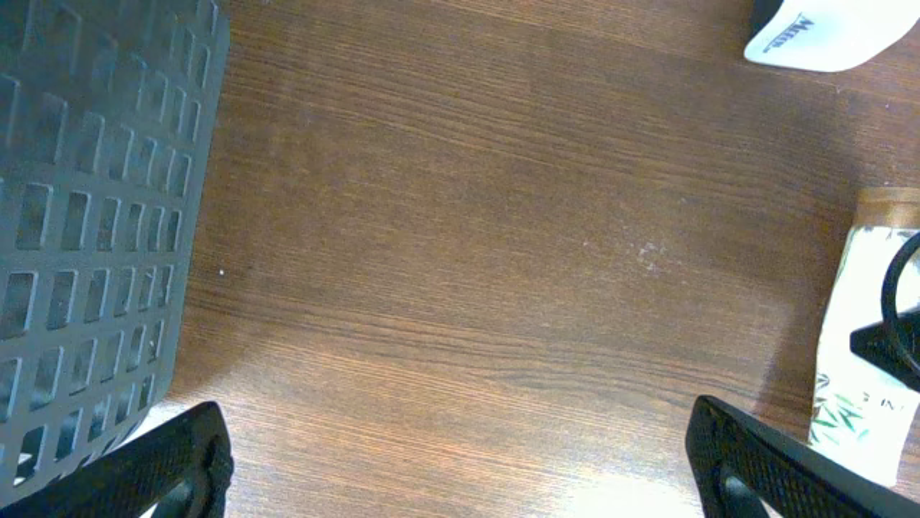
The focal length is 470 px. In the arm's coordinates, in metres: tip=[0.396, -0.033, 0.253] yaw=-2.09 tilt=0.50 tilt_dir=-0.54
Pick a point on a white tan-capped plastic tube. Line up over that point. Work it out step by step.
White tan-capped plastic tube: at (864, 409)
Spot straight below the gripper: (455, 318)
Error right in the picture ≈ 0.301 m
Error up in the picture ≈ -0.062 m
Picture right, in the arm's axes = (cos(yaw), sin(yaw)) = (cos(-2.09), sin(-2.09)) = (-0.496, -0.868)
Picture up, in the arm's axes = (-sin(yaw), cos(yaw)) = (0.868, -0.496)
Move = error right × picture right + error up × picture up = 0.301 × (-0.496, -0.868) + (-0.062) × (0.868, -0.496) = (-0.203, -0.231) m
Goal = tip + move = (0.396, -0.033) + (-0.203, -0.231) = (0.193, -0.264) m
Distance to move = √((-0.203)² + (-0.231)²) = 0.308 m
Lined up already (within 0.02 m)? 0.308 ≥ 0.02, so no
